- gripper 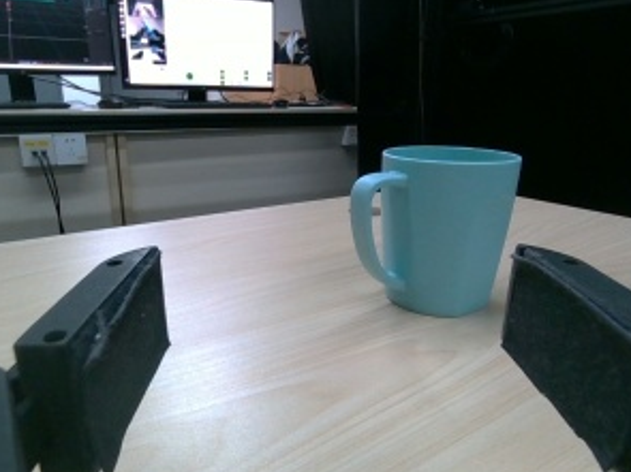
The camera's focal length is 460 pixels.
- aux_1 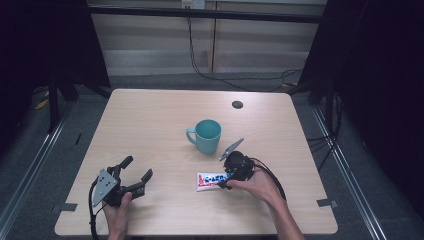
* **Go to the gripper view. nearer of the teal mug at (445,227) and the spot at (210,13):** teal mug at (445,227)
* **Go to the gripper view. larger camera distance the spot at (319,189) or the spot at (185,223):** spot at (319,189)
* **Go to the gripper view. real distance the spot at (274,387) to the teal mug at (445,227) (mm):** 136
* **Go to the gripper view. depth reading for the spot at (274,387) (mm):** 223
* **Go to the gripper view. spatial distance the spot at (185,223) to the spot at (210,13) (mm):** 1371
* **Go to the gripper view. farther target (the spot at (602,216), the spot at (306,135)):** spot at (306,135)
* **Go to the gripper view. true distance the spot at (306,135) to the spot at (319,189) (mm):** 208
